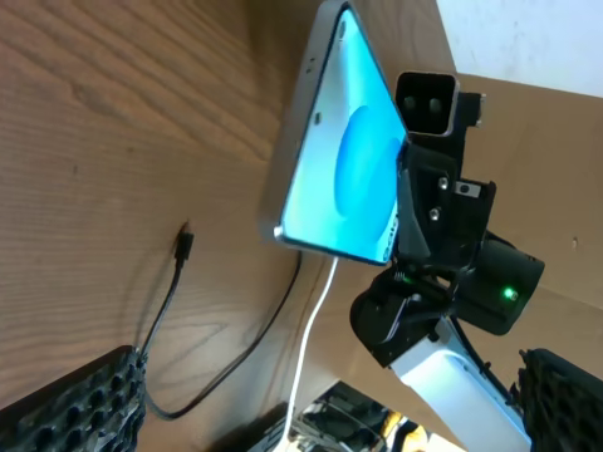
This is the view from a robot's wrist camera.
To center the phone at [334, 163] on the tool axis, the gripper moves 0.2 cm to the right and 3.3 cm up.
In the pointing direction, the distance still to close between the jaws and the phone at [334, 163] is 5.4 cm.
